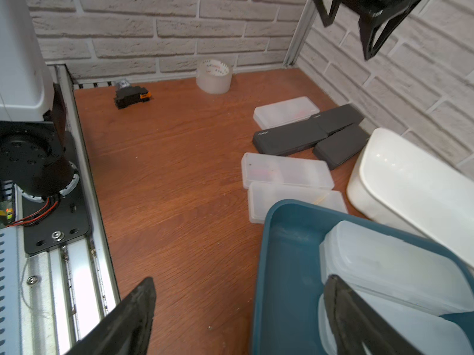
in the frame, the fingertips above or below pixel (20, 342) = above
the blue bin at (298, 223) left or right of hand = right
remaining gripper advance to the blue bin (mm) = 211
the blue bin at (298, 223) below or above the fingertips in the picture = above
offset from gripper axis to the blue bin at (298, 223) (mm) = 94 right and 137 down
